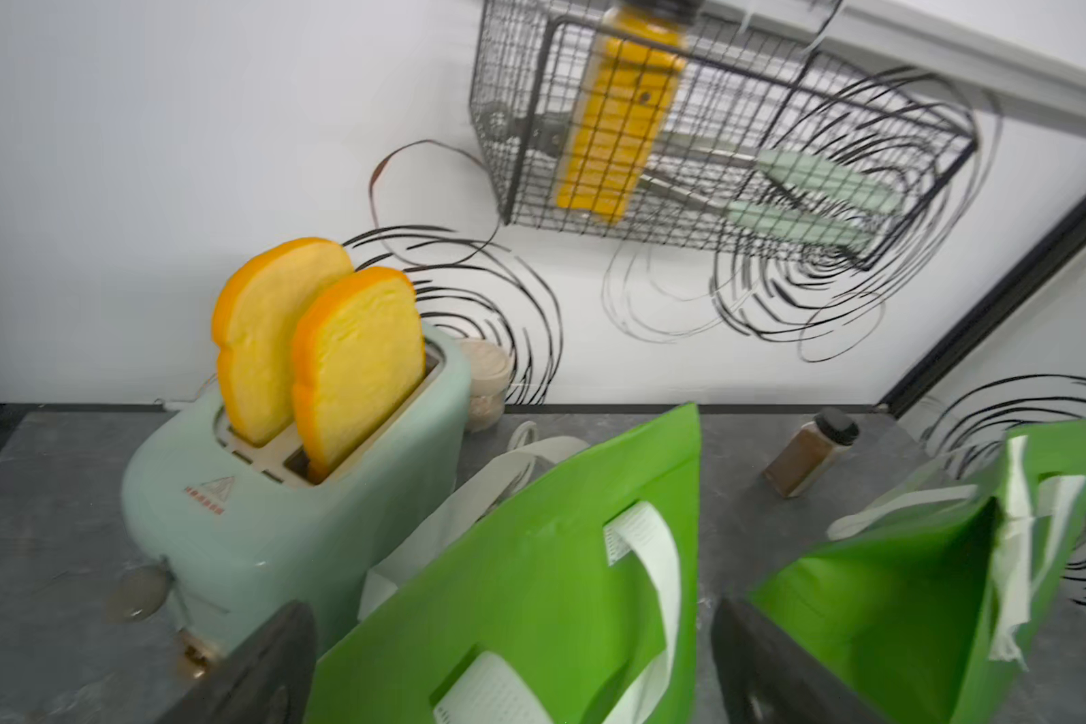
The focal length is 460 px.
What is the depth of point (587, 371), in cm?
59.9
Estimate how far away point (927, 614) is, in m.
0.317
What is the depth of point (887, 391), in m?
0.754
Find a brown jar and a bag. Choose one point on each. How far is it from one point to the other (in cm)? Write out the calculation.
Brown jar: at (825, 437), depth: about 50.5 cm
Bag: at (525, 650), depth: about 19.1 cm
Offset in the image plane: about 34.5 cm
Depth offset = 50.5 - 19.1 = 31.4 cm
Straight-line distance = sqrt(offset in the image plane^2 + depth offset^2) = sqrt(34.5^2 + 31.4^2) = 46.6 cm
